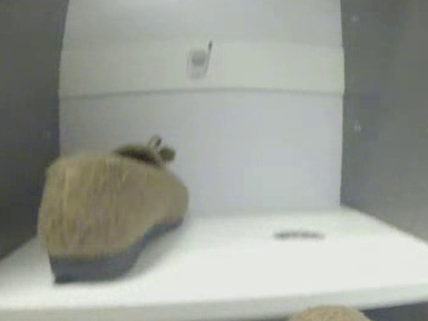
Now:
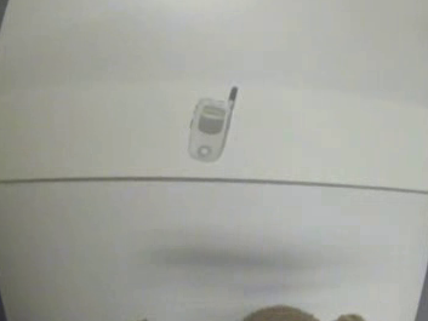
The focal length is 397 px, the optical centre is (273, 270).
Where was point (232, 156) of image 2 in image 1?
[212, 77]
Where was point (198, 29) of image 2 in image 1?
[188, 12]
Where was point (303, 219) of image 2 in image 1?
[256, 112]
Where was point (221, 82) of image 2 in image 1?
[203, 39]
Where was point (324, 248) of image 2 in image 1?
[271, 129]
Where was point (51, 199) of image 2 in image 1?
[104, 106]
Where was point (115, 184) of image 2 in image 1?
[144, 96]
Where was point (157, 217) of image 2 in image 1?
[169, 113]
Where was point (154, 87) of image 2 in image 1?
[165, 43]
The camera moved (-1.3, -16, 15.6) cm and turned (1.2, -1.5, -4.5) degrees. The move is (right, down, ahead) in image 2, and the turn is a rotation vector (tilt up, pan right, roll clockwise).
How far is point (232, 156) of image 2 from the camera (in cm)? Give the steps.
Same point in image 1: (212, 77)
Lens distortion: too large to triangulate
Depth by eye ~ 24.7 cm
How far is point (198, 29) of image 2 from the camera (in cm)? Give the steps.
Same point in image 1: (188, 12)
Lens distortion: too large to triangulate
Depth by eye ~ 21.2 cm
